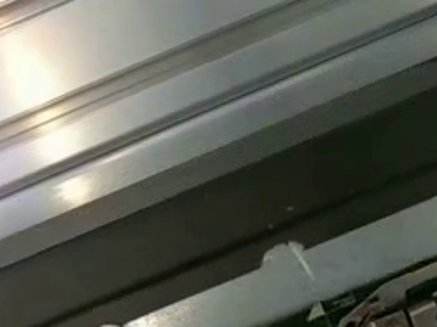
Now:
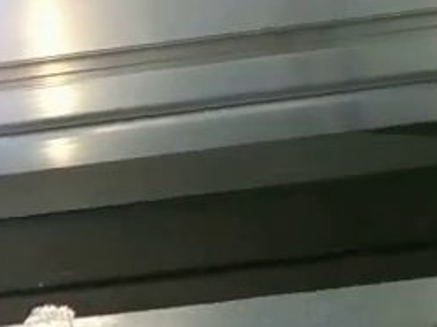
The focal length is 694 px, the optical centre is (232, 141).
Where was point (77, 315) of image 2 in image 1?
[307, 247]
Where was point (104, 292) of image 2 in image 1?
[326, 217]
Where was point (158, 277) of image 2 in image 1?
[371, 189]
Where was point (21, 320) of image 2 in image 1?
[259, 265]
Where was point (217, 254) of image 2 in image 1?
[420, 152]
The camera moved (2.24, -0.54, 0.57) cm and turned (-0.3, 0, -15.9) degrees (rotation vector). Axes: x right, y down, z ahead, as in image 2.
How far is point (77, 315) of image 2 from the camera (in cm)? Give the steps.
Match in image 1: (307, 247)
Lens distortion: small
Without the rotation = (307, 247) rotated by (0.3, 0, 15.9) degrees = (276, 260)
Disparity in x = 276 - 77 = 199 px
Pixels from centre = 276 - 232 = 44 px
Depth = (focal length · move right - pixels from centre · move ahead) / disparity = (694 · 2.24 - 44 · 0.57) / 199 = (1554.56 - 25.08) / 199 = 1529.48 / 199 = 7.7 cm
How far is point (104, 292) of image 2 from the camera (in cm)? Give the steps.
Match in image 1: (326, 217)
Lens distortion: small
Without the rotation = (326, 217) rotated by (0.3, 0, 15.9) degrees = (302, 236)
Disparity in x = 302 - 104 = 198 px
Pixels from centre = 302 - 232 = 70 px
Depth = (focal length · move right - pixels from centre · move ahead) / disparity = (694 · 2.24 - 70 · 0.57) / 198 = (1554.56 - 39.9) / 198 = 1514.66 / 198 = 7.6 cm
